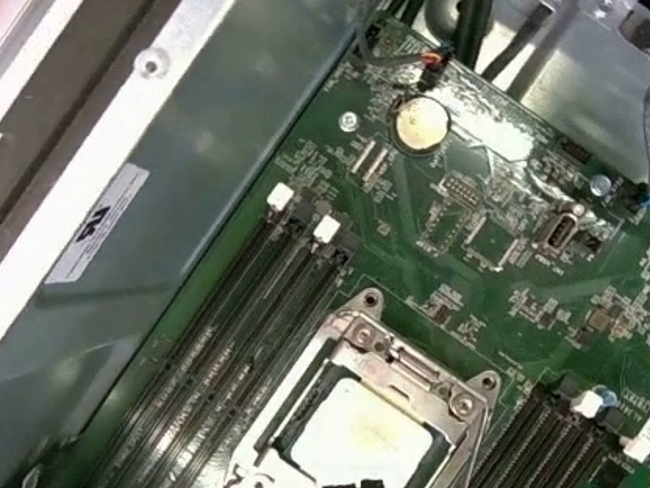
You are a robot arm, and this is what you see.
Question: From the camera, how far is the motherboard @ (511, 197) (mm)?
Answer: Depth: 242mm.

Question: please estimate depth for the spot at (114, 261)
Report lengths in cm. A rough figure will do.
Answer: About 15cm from the camera.

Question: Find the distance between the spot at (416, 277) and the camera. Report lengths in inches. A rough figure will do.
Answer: Around 9in.

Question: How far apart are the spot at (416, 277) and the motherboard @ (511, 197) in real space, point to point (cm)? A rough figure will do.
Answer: ~5cm

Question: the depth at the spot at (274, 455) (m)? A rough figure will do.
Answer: 0.23m, roughly.

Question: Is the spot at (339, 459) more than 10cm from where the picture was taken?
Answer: Yes

